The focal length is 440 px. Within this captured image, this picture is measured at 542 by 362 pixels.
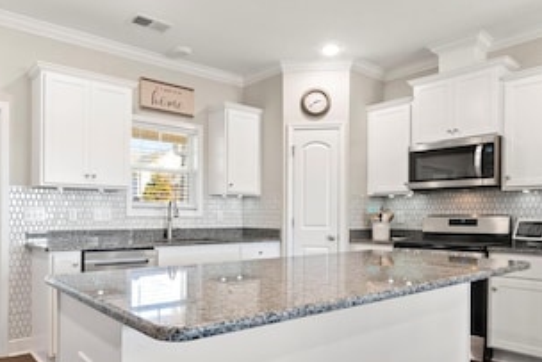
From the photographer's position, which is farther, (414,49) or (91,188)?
(414,49)

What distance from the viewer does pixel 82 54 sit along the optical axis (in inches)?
158

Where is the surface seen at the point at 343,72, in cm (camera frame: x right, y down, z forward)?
(72, -113, 489)

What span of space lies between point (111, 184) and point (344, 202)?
237 cm

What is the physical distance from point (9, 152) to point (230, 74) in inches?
103

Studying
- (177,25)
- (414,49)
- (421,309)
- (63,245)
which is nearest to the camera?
(421,309)

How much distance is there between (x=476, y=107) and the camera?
419cm

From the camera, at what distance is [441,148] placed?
14.2ft

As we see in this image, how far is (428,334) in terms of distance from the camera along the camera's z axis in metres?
2.22

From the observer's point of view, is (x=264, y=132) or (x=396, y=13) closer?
(x=396, y=13)

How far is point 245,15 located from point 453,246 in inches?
105

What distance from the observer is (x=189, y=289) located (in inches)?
55.1

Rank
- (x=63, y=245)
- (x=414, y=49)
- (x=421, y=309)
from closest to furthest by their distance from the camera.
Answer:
(x=421, y=309) → (x=63, y=245) → (x=414, y=49)

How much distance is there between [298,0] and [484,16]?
5.20 ft

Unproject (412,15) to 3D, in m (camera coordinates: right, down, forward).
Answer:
(1.12, -1.34, 3.89)

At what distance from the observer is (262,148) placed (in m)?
5.07

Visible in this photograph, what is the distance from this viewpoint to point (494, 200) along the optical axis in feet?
14.3

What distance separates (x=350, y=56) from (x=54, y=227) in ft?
11.0

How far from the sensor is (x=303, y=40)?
14.2ft

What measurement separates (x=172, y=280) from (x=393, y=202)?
388 centimetres

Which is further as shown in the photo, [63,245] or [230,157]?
[230,157]

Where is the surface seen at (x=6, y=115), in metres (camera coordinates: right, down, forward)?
(-2.22, -0.54, 3.46)

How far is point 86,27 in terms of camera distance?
3.86 meters
